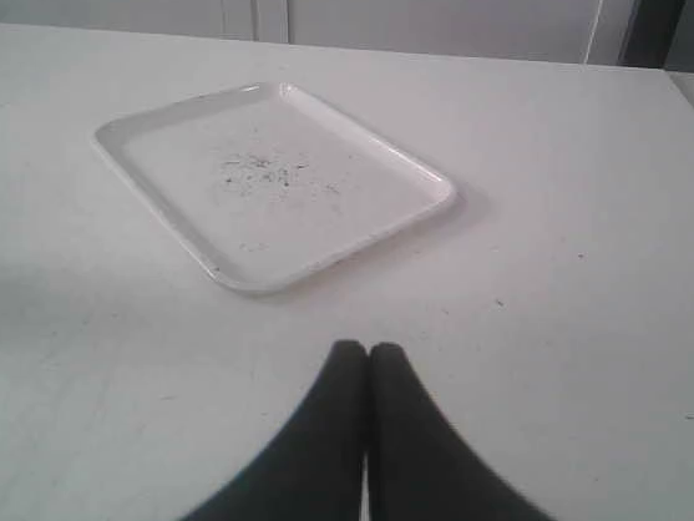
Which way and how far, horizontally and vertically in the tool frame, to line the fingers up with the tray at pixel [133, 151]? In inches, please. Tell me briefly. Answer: Shift 7.2 in left and 1.8 in down.
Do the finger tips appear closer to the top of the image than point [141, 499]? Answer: Yes.
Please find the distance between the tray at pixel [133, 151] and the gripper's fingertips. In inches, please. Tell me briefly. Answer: 16.8 in.
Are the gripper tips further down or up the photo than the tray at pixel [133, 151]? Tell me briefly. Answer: The gripper tips are further down in the photo.
